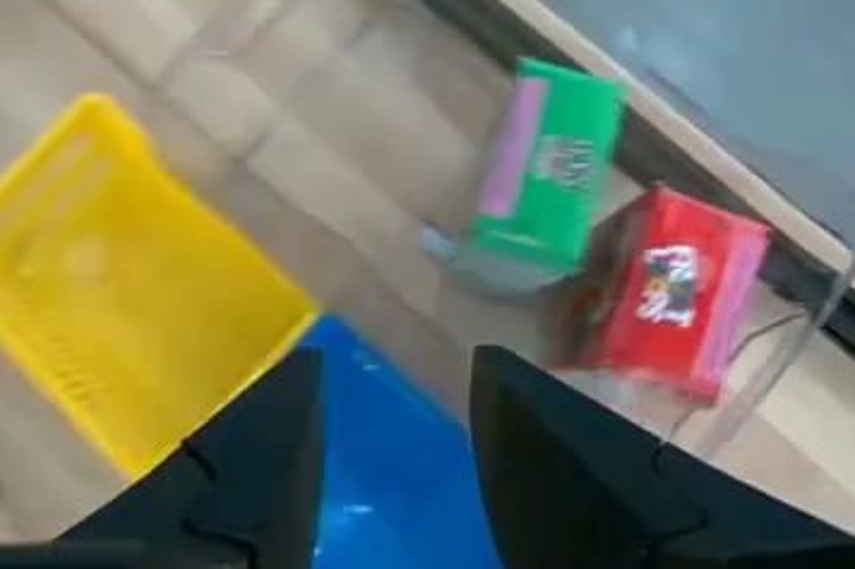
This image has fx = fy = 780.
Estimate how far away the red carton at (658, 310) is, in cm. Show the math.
True size ~ 6.7 cm
Opposite edges: (636, 378), (694, 200)
Apparent size = sqrt((694 - 636)**2 + (378 - 200)**2) = 187 px
Distance from the camera = focal length * true size / apparent size = 780 * 6.7 / 187 = 27.9 cm
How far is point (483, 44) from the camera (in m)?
0.420
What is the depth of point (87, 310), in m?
0.406
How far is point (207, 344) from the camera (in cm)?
40.0
